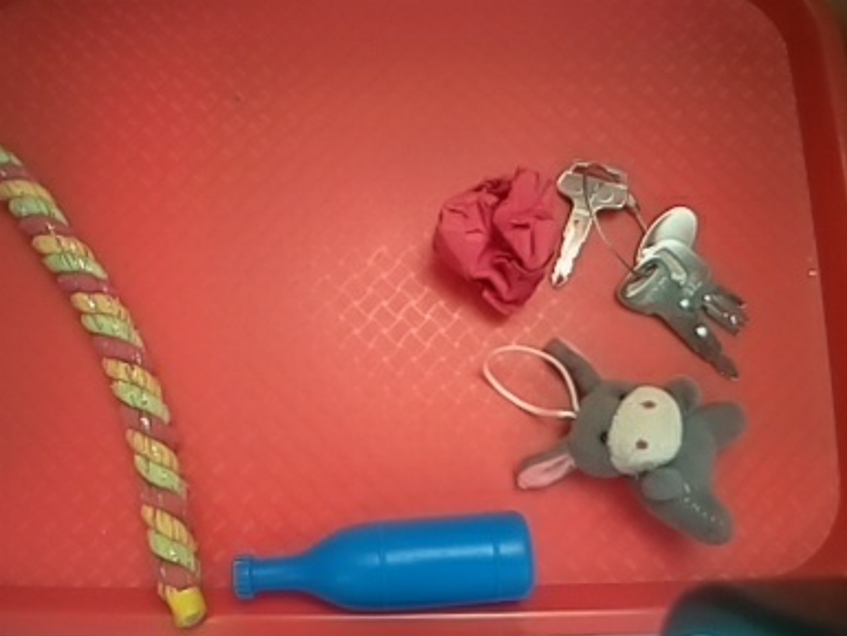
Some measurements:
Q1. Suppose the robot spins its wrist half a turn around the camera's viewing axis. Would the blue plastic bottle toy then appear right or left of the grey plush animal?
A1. right

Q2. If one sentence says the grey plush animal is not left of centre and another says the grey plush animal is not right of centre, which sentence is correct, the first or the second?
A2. the first

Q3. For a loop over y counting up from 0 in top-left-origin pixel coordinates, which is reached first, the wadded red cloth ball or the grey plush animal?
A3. the wadded red cloth ball

